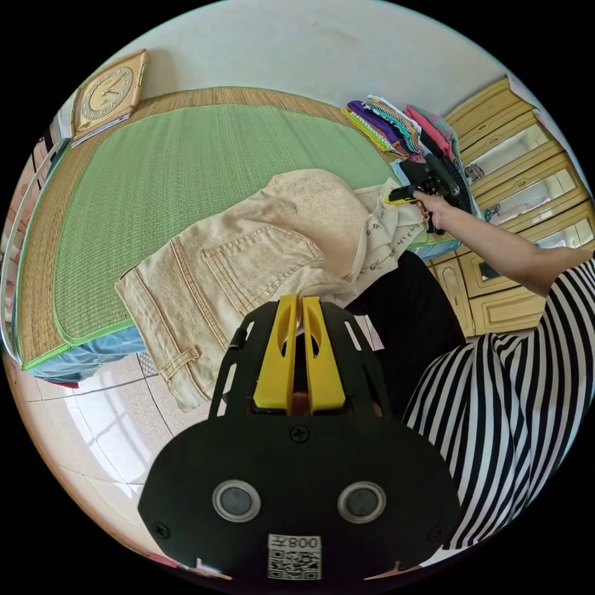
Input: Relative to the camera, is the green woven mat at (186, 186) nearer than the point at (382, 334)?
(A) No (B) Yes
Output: B
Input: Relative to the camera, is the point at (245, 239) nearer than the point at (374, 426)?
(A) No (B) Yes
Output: A
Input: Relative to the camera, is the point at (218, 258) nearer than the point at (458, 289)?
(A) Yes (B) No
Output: A
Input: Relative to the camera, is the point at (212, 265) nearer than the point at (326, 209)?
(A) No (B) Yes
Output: B
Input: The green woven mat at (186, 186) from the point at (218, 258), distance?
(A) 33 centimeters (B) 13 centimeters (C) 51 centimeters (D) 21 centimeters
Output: D
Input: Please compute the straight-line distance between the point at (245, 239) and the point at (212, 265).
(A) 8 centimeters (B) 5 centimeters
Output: A
